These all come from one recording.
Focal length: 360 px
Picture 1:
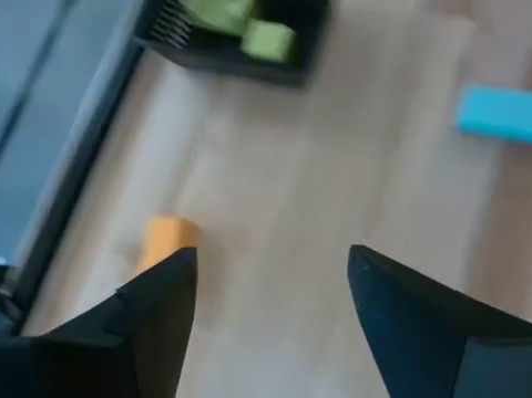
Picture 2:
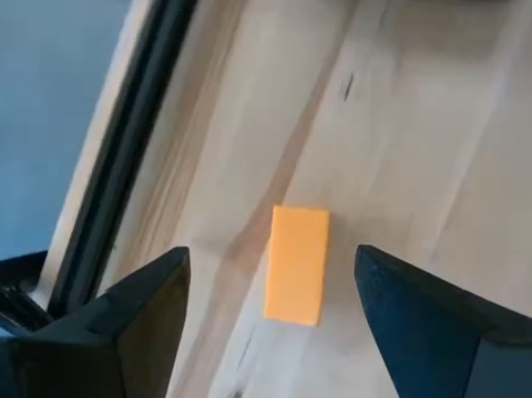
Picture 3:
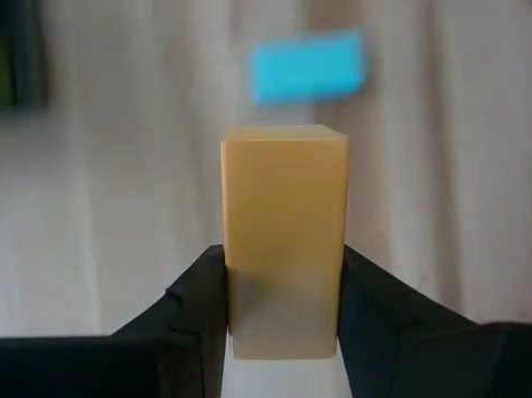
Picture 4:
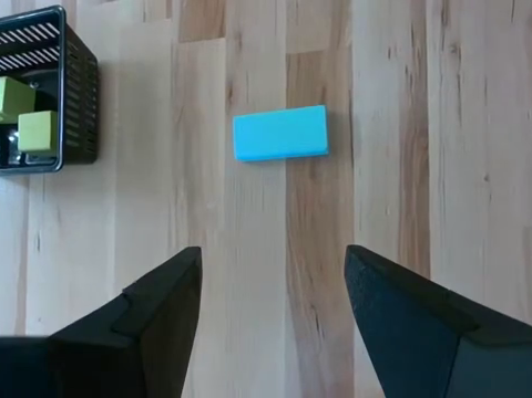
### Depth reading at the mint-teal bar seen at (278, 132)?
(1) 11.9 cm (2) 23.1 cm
2

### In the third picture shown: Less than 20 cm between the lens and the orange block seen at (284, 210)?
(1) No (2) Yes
2

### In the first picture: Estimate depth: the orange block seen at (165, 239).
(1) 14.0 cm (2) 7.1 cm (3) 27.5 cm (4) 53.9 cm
3

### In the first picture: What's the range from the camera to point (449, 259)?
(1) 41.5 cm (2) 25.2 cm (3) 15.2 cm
2

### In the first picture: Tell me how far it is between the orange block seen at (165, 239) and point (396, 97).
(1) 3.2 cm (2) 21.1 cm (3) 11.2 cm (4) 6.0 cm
2

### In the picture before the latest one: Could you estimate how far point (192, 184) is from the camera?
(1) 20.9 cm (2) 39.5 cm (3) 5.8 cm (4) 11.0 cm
1

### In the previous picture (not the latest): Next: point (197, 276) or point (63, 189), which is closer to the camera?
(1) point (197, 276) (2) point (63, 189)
1

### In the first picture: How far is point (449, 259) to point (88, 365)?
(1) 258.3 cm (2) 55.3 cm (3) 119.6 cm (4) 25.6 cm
4

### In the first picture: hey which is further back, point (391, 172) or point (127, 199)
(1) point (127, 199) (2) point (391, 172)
1

